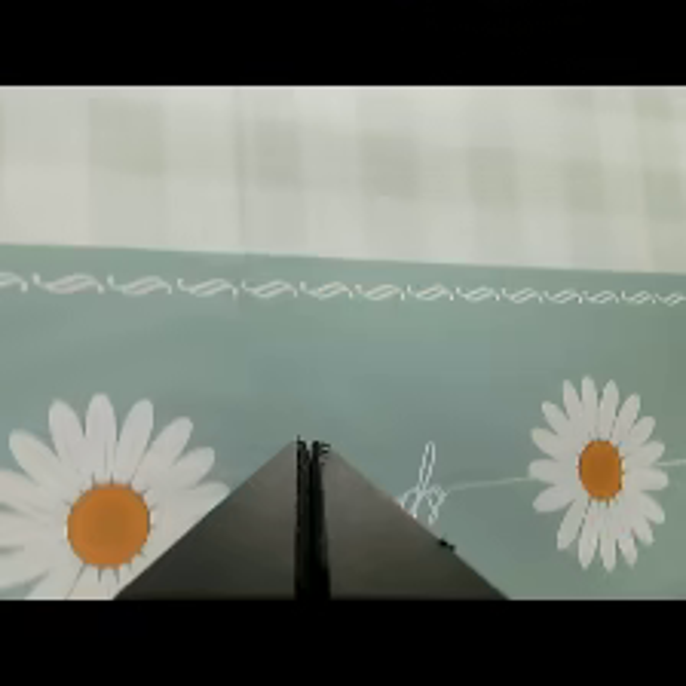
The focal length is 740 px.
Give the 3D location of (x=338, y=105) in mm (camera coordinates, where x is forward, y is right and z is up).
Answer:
(441, 11, 150)

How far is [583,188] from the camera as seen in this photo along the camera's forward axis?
1.697 ft

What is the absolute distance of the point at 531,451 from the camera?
1.508 ft

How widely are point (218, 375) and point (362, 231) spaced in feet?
0.414

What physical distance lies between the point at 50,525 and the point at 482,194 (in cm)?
32.5

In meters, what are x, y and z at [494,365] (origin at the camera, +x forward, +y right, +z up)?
(0.460, 0.109, -0.007)

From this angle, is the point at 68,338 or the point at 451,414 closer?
the point at 68,338

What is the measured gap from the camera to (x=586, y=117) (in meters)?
0.530

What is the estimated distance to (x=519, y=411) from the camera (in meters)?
0.461

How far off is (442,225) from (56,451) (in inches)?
10.39

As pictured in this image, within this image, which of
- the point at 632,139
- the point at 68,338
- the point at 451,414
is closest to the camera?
the point at 68,338

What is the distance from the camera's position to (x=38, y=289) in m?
0.352

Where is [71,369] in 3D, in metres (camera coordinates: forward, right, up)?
(0.352, -0.119, -0.007)

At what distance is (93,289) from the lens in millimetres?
363

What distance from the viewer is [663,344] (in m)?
0.526

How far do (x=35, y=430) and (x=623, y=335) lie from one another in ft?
1.263

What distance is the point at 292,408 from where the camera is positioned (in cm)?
39.7

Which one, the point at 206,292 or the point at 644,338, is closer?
the point at 206,292

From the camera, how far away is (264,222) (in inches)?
16.12

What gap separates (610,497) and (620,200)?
21.3cm

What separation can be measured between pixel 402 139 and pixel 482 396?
16.7cm

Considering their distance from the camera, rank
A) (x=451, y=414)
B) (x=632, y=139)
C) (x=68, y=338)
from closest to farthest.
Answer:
1. (x=68, y=338)
2. (x=451, y=414)
3. (x=632, y=139)

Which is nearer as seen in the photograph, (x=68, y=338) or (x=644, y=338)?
(x=68, y=338)
